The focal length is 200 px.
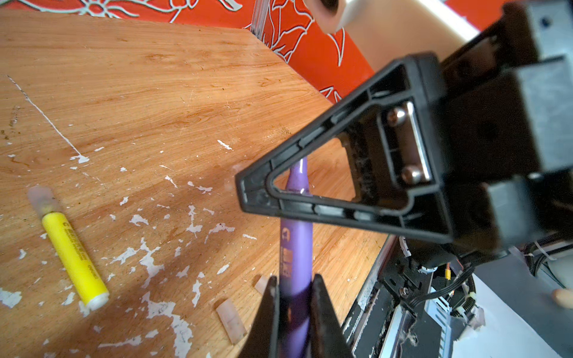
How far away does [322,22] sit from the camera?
122mm

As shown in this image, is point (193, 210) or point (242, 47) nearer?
point (193, 210)

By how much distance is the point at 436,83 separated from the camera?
74 millimetres

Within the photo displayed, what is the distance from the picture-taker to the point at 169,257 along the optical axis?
218 millimetres

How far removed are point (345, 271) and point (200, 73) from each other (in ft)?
1.525

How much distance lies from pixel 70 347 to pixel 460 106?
291mm

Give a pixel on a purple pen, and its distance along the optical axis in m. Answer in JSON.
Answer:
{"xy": [295, 245], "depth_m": 0.083}

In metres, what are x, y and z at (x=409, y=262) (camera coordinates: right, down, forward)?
(0.192, 0.138, 0.326)

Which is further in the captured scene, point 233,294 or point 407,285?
point 407,285

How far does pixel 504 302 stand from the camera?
35.9cm

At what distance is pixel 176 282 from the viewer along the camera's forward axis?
0.680ft

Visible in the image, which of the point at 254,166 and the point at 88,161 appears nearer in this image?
the point at 254,166

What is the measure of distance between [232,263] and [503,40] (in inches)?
10.26

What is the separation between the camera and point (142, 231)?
0.224 metres

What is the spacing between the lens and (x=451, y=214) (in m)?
0.071

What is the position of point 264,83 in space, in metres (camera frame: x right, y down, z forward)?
(-0.069, -0.214, 0.520)

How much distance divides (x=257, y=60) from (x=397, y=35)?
22.07 inches

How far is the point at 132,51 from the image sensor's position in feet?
1.325
